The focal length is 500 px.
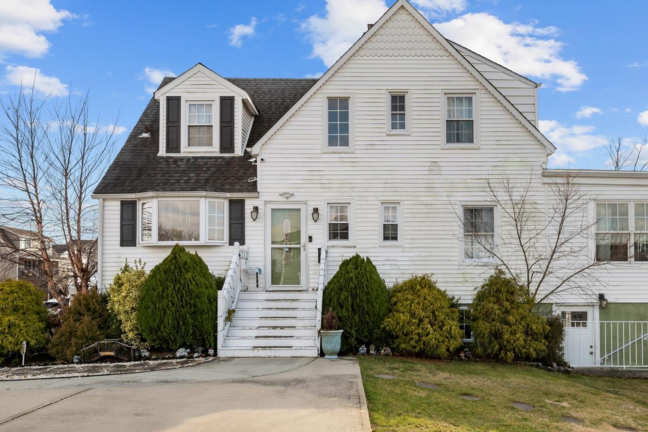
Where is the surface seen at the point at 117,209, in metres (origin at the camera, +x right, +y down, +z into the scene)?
(-5.91, -0.13, 15.14)

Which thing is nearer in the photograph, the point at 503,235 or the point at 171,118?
the point at 503,235

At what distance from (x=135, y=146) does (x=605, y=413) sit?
582 inches

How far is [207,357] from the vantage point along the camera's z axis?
451 inches

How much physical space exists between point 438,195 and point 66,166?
508 inches

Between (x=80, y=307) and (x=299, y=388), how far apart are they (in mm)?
7968

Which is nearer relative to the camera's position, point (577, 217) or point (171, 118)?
point (577, 217)

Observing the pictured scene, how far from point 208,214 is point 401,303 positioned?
20.4 feet

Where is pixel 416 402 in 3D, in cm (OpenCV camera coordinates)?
(138, 278, 714)

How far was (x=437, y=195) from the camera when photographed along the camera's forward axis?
13959 mm

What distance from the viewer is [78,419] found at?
642 cm

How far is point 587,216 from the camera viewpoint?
13455 mm

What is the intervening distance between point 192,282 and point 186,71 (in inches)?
280

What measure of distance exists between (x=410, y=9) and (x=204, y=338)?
10.5 metres

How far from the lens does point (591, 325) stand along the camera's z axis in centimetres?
1320

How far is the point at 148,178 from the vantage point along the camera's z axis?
15.3 m

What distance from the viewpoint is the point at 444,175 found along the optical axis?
46.0 ft

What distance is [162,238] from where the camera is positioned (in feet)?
48.2

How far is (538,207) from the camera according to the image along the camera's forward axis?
1358 centimetres

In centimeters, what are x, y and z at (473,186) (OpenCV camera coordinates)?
(427, -83, 1393)
